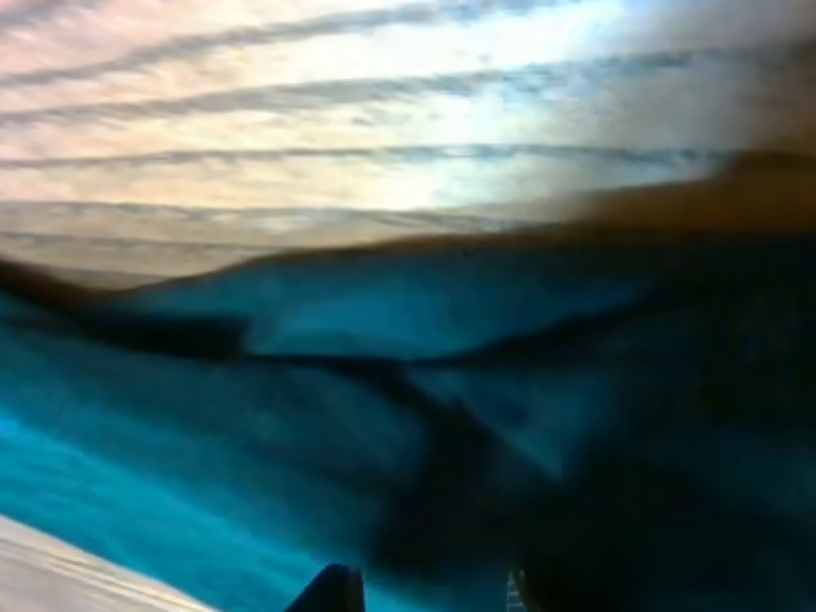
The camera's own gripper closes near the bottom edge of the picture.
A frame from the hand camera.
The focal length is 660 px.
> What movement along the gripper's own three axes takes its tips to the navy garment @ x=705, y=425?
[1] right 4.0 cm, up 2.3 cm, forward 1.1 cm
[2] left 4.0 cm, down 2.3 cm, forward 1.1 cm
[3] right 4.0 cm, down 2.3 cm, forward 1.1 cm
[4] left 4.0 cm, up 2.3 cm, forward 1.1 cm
[1]
